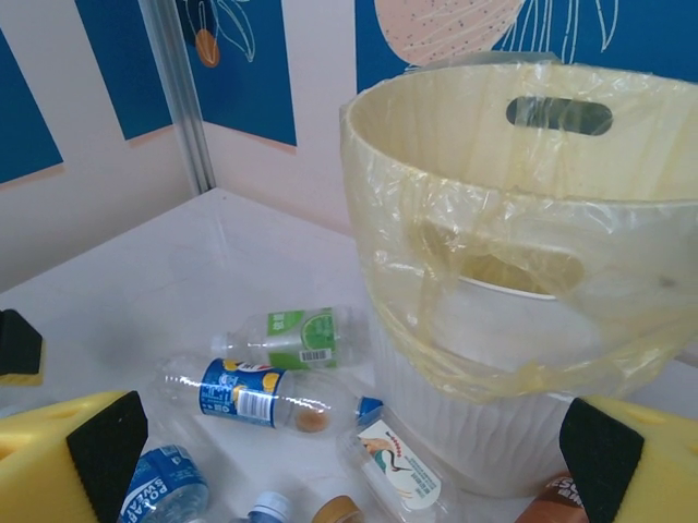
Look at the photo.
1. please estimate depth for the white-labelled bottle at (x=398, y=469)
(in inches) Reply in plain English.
In camera coordinates, the white-labelled bottle at (x=398, y=469) has a depth of 13.1 inches.
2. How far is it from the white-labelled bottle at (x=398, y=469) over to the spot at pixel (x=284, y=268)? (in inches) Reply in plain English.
The direct distance between the white-labelled bottle at (x=398, y=469) and the spot at pixel (x=284, y=268) works out to 14.6 inches.
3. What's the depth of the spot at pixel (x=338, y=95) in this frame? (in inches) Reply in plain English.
The spot at pixel (x=338, y=95) has a depth from the camera of 23.4 inches.
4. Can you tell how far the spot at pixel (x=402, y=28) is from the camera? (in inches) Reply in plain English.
The camera is separated from the spot at pixel (x=402, y=28) by 19.3 inches.
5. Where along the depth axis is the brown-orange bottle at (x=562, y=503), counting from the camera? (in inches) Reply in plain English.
The brown-orange bottle at (x=562, y=503) is at a depth of 12.1 inches.
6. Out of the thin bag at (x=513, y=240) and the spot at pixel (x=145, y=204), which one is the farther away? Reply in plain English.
Of the thin bag at (x=513, y=240) and the spot at pixel (x=145, y=204), the one with the larger depth is the spot at pixel (x=145, y=204).
